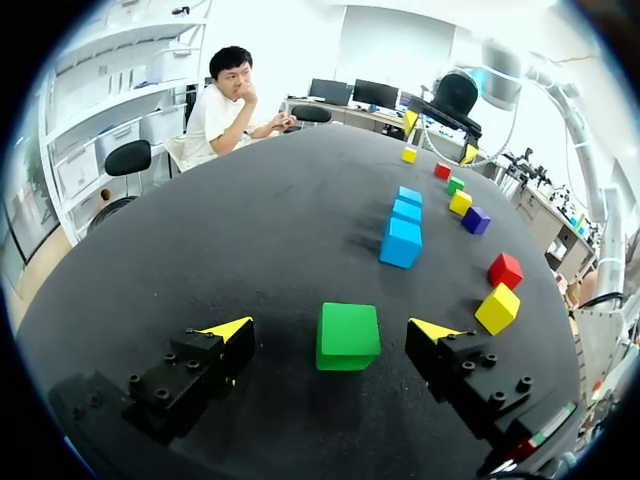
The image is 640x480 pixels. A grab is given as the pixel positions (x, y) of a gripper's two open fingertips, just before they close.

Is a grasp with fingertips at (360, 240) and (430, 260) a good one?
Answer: Yes

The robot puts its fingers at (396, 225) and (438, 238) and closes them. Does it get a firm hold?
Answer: No

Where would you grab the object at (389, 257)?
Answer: [[370, 241], [421, 257]]

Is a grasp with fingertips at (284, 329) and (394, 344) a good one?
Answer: Yes

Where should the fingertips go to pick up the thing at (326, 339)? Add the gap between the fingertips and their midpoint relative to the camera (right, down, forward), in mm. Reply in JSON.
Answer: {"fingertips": [[297, 342], [382, 345]], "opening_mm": 53, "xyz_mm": [7, 61, 117]}

